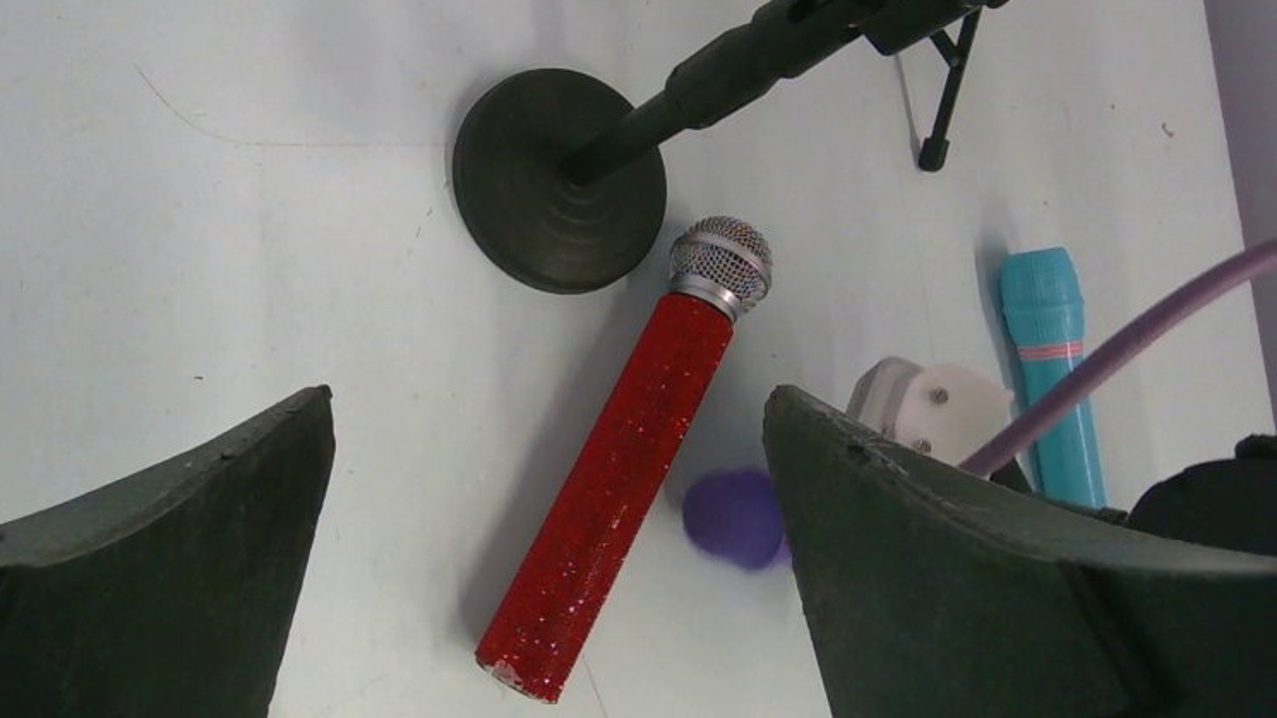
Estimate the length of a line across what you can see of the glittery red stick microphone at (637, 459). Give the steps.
True span: about 3.7 cm
Edge pixels: (590, 436), (665, 474)
Span in the image = sqrt((665 - 590)^2 + (474 - 436)^2) = 84 px
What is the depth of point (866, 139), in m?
0.46
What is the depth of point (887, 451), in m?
0.10
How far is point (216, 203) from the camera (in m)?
0.29
